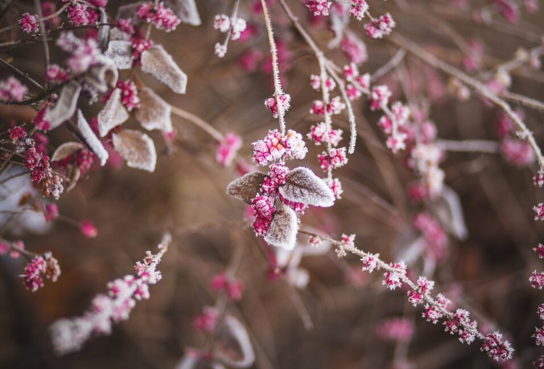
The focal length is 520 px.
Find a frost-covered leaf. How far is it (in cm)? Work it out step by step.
Position in the image: (306, 189)
Edges: (285, 179), (334, 199)
Size in pixels = sqrt((334 - 285)^2 + (199 - 179)^2) = 53 px
Actual size ≈ 1.9 cm
Distance = focal length * actual size / size in pixels = 520 * 1.9 / 53 = 18.6 cm
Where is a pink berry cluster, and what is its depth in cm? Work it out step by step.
Position in the image: (432, 303)
Edges: (331, 240), (510, 357)
Size in pixels = sqrt((510 - 331)^2 + (357 - 240)^2) = 214 px
Actual size ≈ 8.5 cm
Distance = focal length * actual size / size in pixels = 520 * 8.5 / 214 = 20.7 cm
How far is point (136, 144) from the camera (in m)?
0.231
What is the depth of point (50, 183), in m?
0.207
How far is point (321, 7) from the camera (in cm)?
20.8
